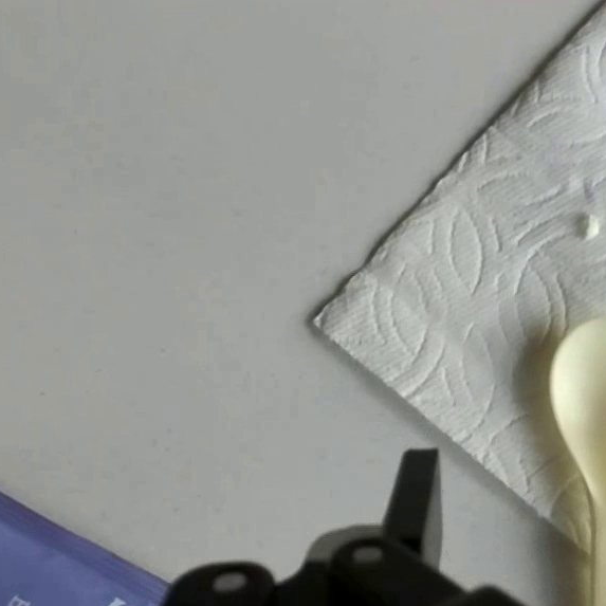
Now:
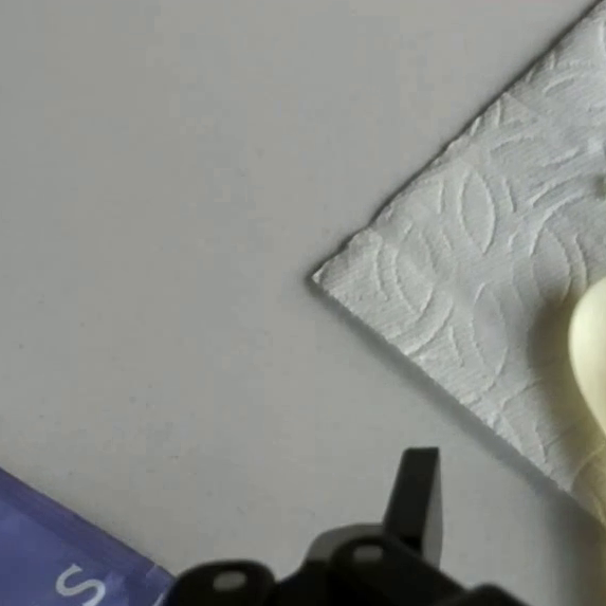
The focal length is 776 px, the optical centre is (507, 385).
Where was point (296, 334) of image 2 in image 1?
[301, 377]
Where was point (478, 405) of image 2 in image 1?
[469, 442]
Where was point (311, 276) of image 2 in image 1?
[312, 320]
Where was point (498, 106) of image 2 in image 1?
[484, 141]
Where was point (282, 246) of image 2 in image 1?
[283, 290]
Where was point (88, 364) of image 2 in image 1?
[108, 411]
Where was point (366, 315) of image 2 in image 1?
[365, 359]
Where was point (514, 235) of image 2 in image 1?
[499, 274]
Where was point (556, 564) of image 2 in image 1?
[536, 578]
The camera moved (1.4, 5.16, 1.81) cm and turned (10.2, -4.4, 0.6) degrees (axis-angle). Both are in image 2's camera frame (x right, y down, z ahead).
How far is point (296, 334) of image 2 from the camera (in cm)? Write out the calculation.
Match in image 1: (301, 377)
Lens distortion: small
Without the rotation = (301, 377) rotated by (-10.2, 4.4, -0.6) degrees = (362, 517)
Parallax in y = 517 − 334 = 183 px
Pixels from centre = 517 − 385 = 132 px
Depth = (focal length × move down − pixels from centre × move ahead) / parallax = (776 × 5.16 − 132 × 1.81) / 183 = (4004.16 − 238.92) / 183 = 3765.24 / 183 = 20.6 cm
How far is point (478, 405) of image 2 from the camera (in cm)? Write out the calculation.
Match in image 1: (469, 442)
Lens distortion: small
Without the rotation = (469, 442) rotated by (-10.2, 4.4, -0.6) degrees = (530, 584)
Parallax in y = 584 − 405 = 179 px
Pixels from centre = 584 − 385 = 199 px
Depth = (focal length × move down − pixels from centre × move ahead) / parallax = (776 × 5.16 − 199 × 1.81) / 179 = (4004.16 − 360.19) / 179 = 3643.97 / 179 = 20.4 cm
